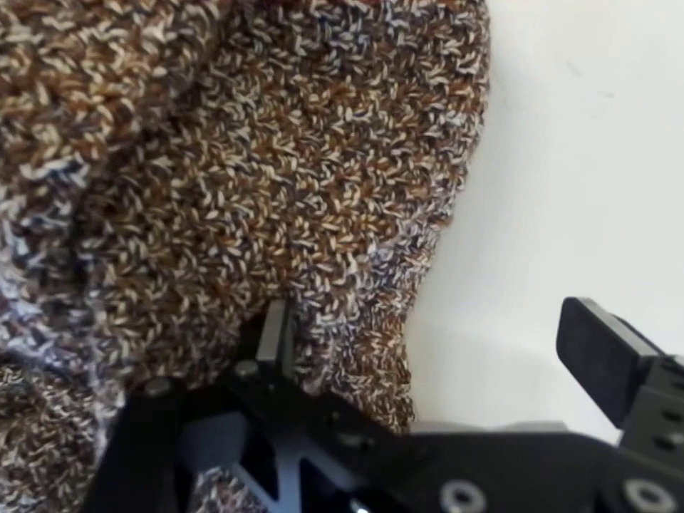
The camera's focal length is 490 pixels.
The real-world distance between pixel (608, 107) and pixel (654, 137) is approximately 2.1 cm.
The direct distance between pixel (652, 244) and pixel (657, 151) works out to 3.8 cm.
Along the camera's viewing axis, pixel (654, 137) is 20.1 cm out.
The depth of pixel (657, 151) is 20.2 cm.
The depth of pixel (608, 107) is 20.6 cm.
